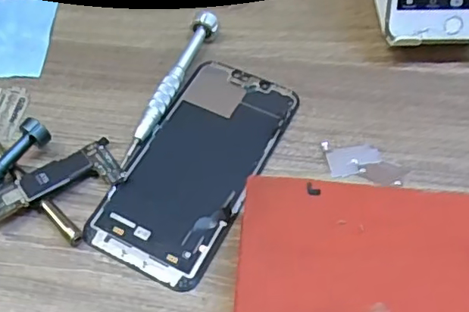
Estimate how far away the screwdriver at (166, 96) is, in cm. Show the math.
Edges: (212, 13), (123, 168)
Physical size across the line of sight: about 10.9 cm
Apparent size = sqrt((212 - 123)^2 + (168 - 13)^2) = 179 px
Focal length: about 560 px
Depth = focal length * physical size / apparent size = 560 * 10.9 / 179 = 34.1 cm
